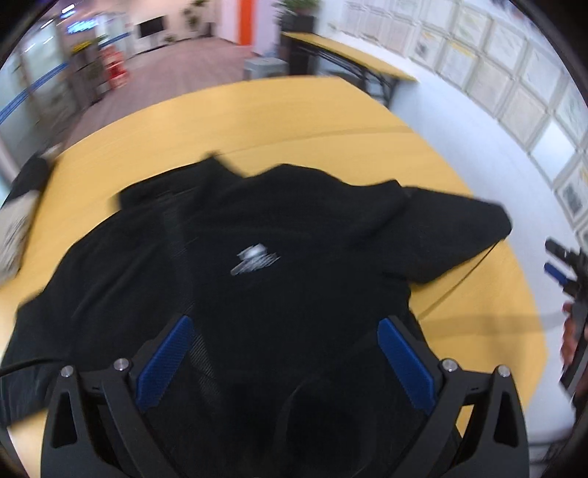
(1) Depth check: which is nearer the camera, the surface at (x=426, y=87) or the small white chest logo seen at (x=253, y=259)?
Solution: small white chest logo seen at (x=253, y=259)
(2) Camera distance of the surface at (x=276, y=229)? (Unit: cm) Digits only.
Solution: 28.8
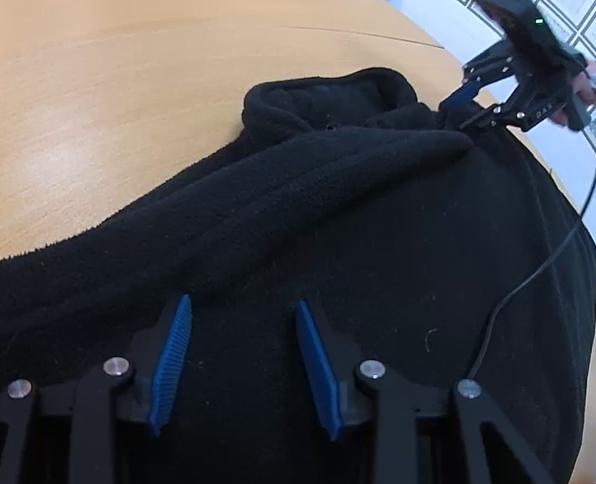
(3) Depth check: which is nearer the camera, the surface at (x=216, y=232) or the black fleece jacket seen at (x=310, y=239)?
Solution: surface at (x=216, y=232)
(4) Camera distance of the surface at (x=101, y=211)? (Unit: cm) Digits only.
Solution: 12.3
